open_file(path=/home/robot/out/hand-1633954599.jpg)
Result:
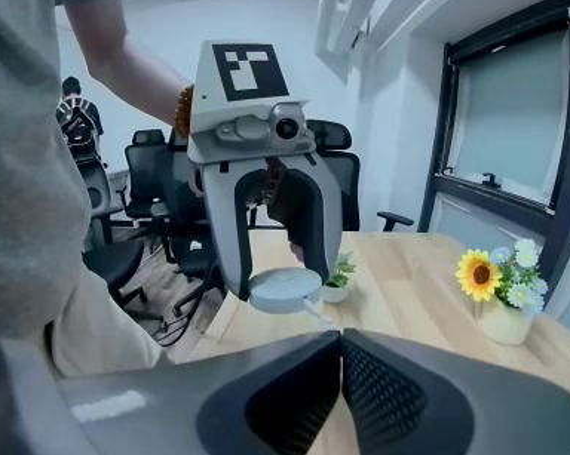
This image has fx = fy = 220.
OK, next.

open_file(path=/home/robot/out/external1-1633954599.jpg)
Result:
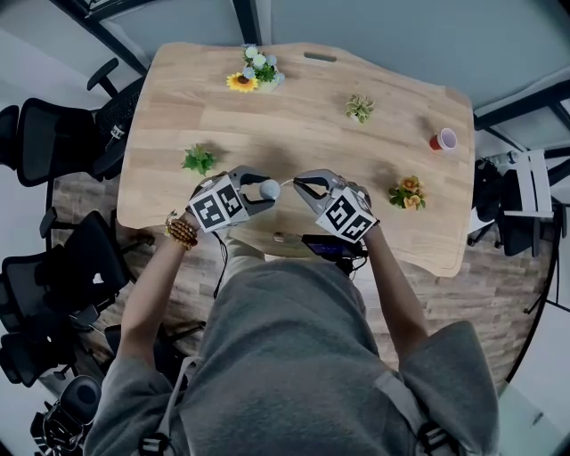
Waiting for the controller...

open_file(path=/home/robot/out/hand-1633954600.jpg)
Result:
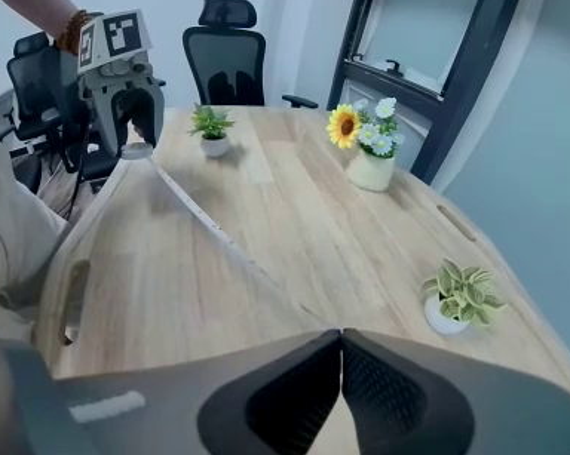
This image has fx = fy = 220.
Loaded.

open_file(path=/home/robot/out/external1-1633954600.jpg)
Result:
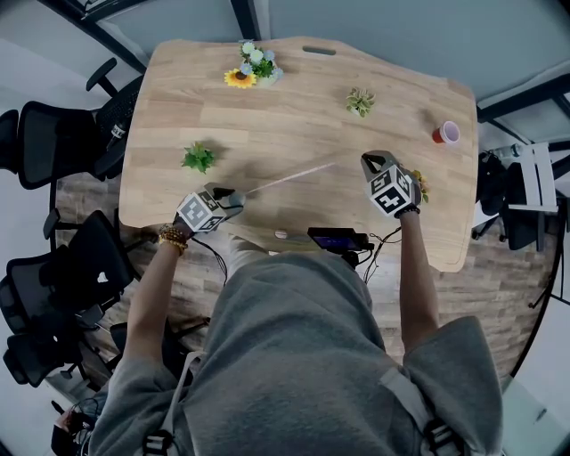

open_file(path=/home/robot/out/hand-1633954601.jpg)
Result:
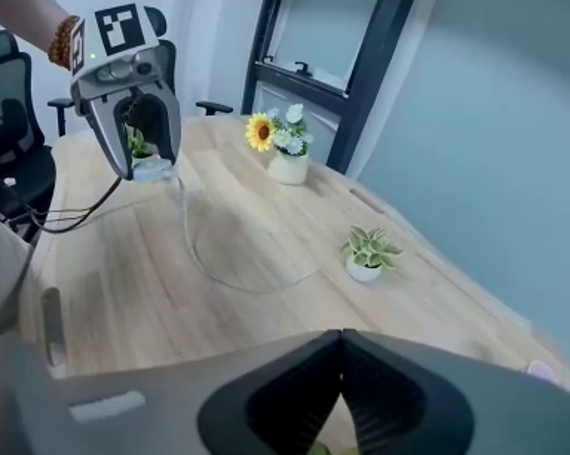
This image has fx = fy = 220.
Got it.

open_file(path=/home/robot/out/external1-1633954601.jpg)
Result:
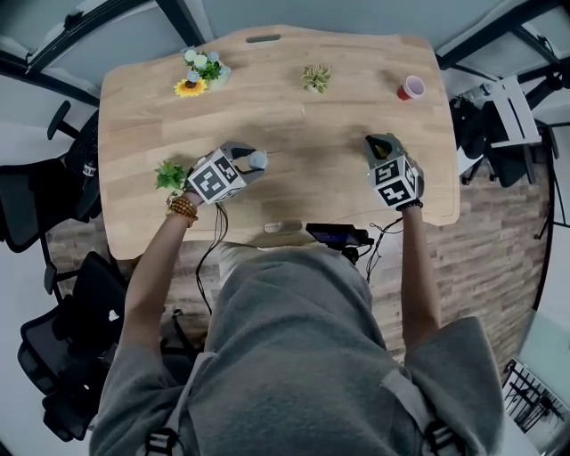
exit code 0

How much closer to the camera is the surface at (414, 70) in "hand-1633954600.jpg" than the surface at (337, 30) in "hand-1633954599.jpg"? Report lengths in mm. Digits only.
586
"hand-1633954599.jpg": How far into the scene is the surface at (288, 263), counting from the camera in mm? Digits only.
590
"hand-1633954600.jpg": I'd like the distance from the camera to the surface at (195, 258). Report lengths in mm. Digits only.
303
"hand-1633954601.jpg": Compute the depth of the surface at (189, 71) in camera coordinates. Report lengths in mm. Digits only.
1472
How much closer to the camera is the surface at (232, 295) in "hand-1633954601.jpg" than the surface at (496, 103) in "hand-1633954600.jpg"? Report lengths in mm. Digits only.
159
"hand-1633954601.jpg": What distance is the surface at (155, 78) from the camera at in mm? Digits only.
243
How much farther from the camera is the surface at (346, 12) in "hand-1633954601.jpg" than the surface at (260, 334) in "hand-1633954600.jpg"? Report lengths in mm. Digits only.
515
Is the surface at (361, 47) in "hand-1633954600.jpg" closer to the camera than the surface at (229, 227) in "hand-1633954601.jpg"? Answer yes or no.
No.
